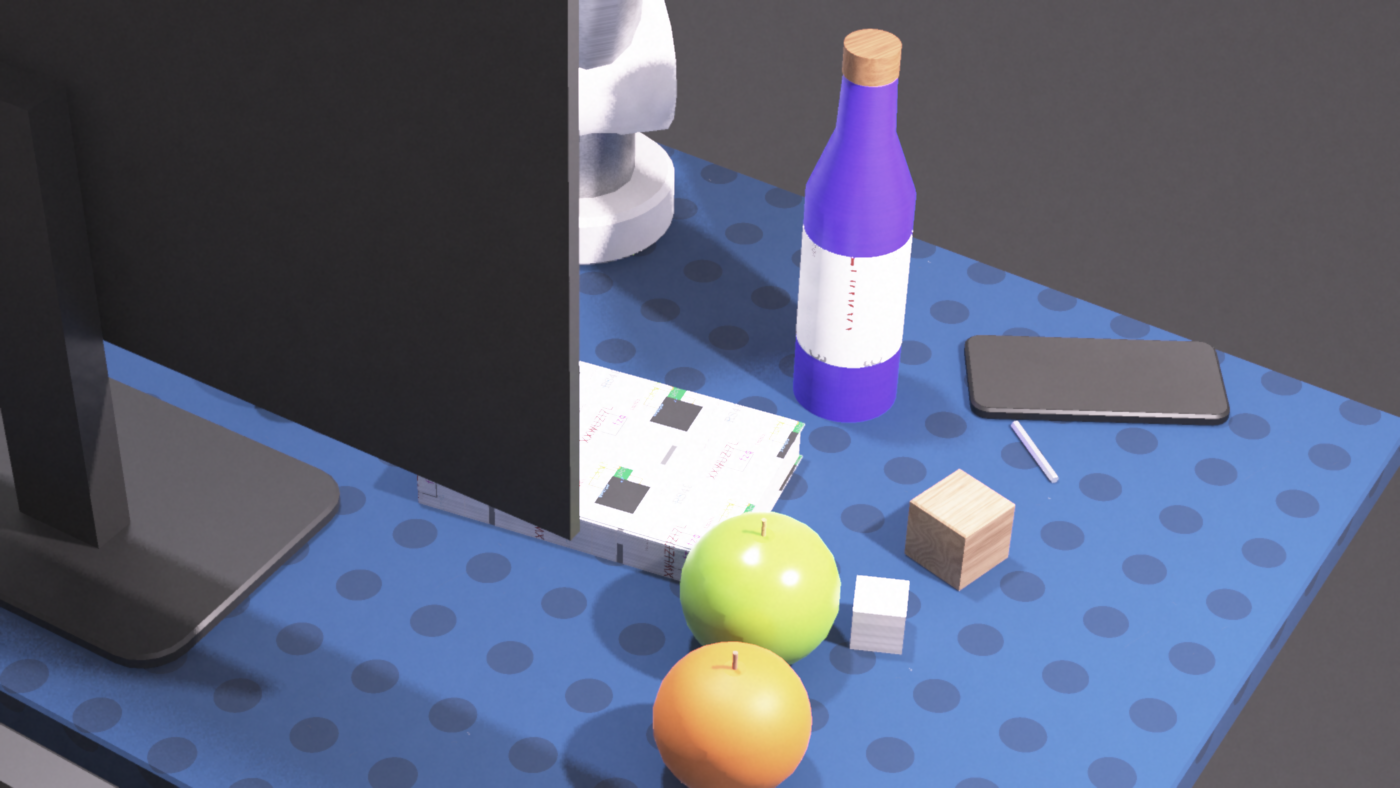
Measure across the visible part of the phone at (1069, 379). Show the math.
Physical span ~ 14.9 cm
Edge pixels: (967, 376), (1224, 384)
Span in the image = sqrt((1224 - 967)**2 + (384 - 376)**2) = 257 px
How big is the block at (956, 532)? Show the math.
Physical span ~ 5.3 cm
Edge pixels: (931, 570), (986, 487)
Span in the image = sqrt((986 - 931)**2 + (570 - 487)**2) = 100 px
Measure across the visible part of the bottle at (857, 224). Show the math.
Physical span ~ 5.8 cm
Edge pixels: (804, 220), (911, 230)
Span in the image = sqrt((911 - 804)**2 + (230 - 220)**2) = 107 px
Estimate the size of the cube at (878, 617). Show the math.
Physical span ~ 3.7 cm
Edge pixels: (875, 651), (883, 579)
Span in the image = sqrt((883 - 875)**2 + (651 - 579)**2) = 72 px
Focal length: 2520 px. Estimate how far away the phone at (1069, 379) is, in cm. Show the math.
Depth = focal length * physical span / span in the image = 2520 * 14.9 / 257 = 146.1 cm
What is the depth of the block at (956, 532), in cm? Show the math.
Depth = focal length * physical span / span in the image = 2520 * 5.3 / 100 = 133.6 cm
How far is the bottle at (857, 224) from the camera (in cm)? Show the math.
Depth = focal length * physical span / span in the image = 2520 * 5.8 / 107 = 136.6 cm
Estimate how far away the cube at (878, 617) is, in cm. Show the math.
Depth = focal length * physical span / span in the image = 2520 * 3.7 / 72 = 129.5 cm
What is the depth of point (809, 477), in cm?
139.9
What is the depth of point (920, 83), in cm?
304.8
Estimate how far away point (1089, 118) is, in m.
3.00
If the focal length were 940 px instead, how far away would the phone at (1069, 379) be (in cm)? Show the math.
Depth = focal length * physical span / span in the image = 940 * 14.9 / 257 = 54.5 cm
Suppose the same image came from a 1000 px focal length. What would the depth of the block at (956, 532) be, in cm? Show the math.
Depth = focal length * physical span / span in the image = 1000 * 5.3 / 100 = 53.0 cm
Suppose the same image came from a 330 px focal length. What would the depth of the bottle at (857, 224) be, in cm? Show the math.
Depth = focal length * physical span / span in the image = 330 * 5.8 / 107 = 17.9 cm
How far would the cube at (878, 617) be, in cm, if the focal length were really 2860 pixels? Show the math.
Depth = focal length * physical span / span in the image = 2860 * 3.7 / 72 = 147.0 cm
